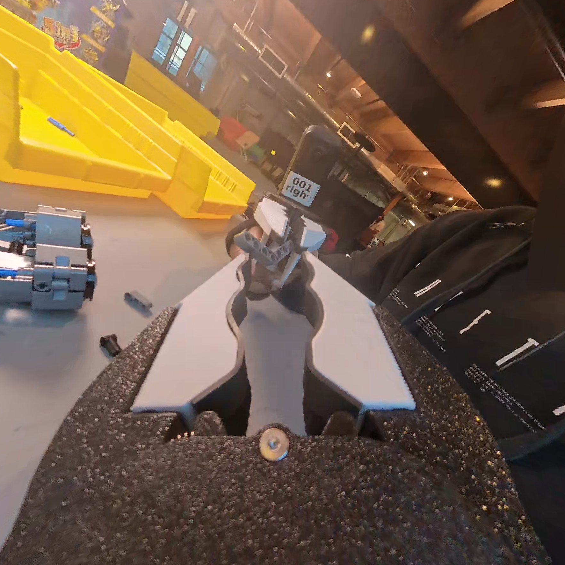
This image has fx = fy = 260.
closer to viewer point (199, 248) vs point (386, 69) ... point (199, 248)
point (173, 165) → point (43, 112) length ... 0.242 m
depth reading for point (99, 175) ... 0.293 m
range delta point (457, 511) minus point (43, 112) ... -0.372 m
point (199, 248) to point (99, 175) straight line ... 0.148 m
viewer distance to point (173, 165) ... 0.395 m
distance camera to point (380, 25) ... 3.004 m
